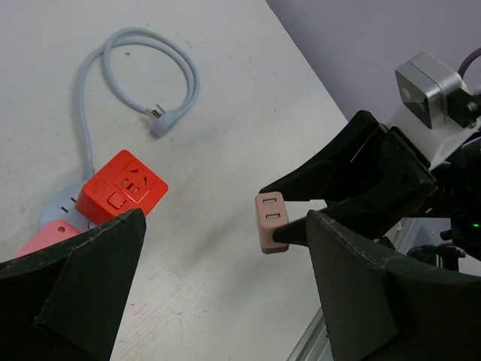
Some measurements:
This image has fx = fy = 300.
Suppose the image were accidentally flipped horizontally. Would the pink block at x=271, y=210 then show up to the right or left of the red plastic cube socket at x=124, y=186?
Answer: Left.
Using column numbers that increase to the right, is the column of the red plastic cube socket the bigger number compared with the pink block at x=271, y=210?
Answer: No.
